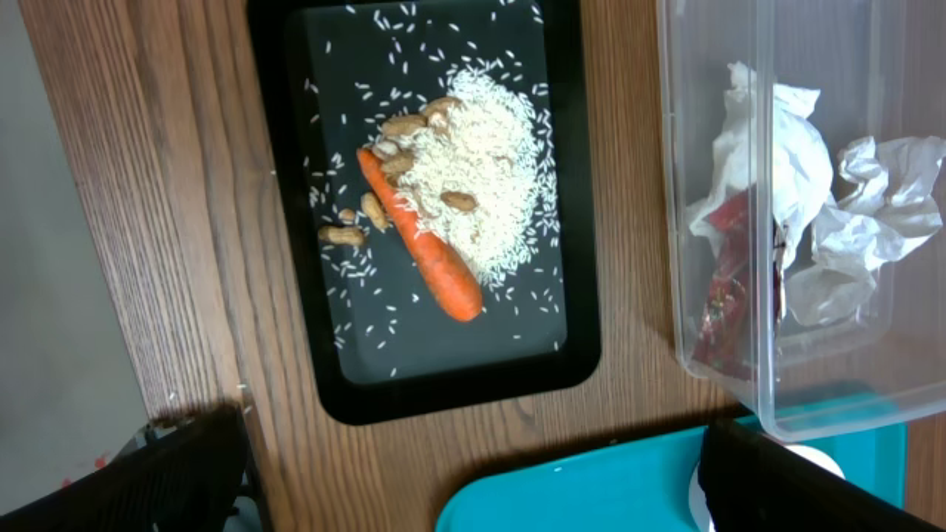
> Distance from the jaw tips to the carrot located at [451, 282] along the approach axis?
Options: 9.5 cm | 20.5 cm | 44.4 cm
20.5 cm
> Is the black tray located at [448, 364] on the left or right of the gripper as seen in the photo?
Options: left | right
left
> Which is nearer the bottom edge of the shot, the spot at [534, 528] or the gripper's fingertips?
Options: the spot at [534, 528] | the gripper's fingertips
the spot at [534, 528]
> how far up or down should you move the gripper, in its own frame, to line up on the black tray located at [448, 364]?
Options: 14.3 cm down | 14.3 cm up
14.3 cm down
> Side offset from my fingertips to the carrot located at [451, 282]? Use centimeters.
1.5 cm left
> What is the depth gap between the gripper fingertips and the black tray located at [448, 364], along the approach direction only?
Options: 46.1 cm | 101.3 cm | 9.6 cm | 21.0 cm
21.0 cm
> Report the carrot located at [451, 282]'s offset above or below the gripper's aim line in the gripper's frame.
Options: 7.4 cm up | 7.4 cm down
7.4 cm down
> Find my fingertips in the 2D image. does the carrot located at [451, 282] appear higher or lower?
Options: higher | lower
higher
